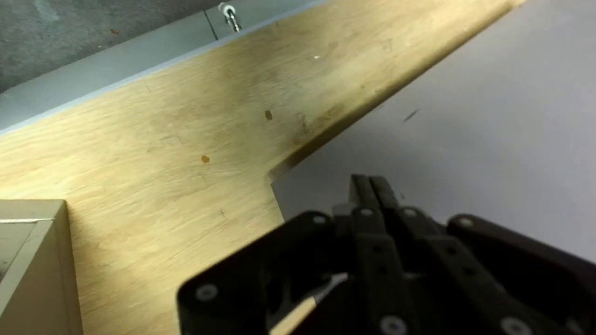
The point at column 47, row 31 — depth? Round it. roughly 135 centimeters
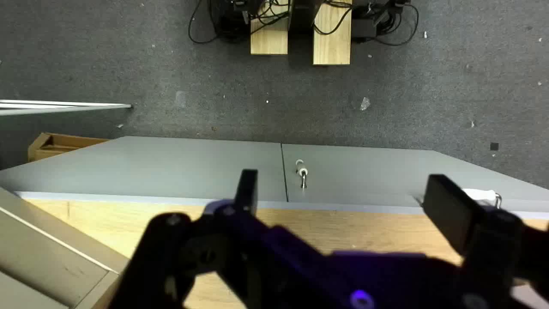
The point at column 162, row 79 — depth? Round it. roughly 166 centimeters
